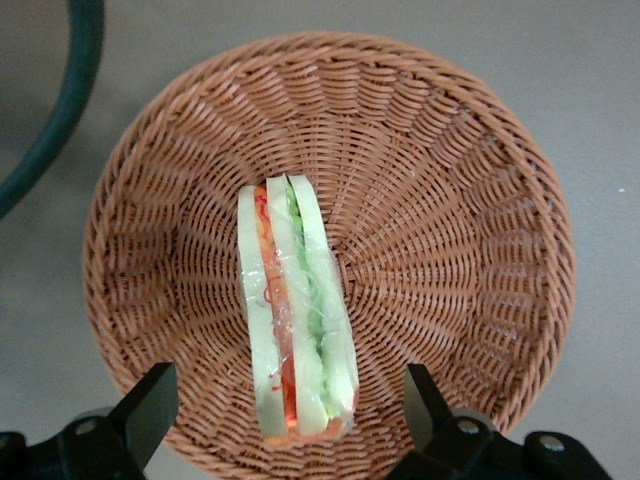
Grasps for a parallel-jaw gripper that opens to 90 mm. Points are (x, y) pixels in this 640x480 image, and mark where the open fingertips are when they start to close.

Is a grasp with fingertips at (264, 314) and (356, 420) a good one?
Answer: No

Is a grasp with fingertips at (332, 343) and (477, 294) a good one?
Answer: No

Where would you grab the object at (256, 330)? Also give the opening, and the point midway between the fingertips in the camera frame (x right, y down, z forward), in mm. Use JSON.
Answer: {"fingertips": [[238, 366], [373, 317]], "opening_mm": 75, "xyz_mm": [-9, 50, 197]}

